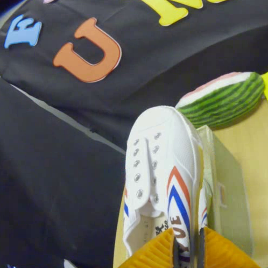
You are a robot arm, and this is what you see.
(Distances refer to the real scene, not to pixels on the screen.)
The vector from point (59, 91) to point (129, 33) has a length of 44.7 cm.
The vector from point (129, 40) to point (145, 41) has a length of 5.5 cm.
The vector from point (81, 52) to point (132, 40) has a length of 21.3 cm.
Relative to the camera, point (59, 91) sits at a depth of 75.7 cm.
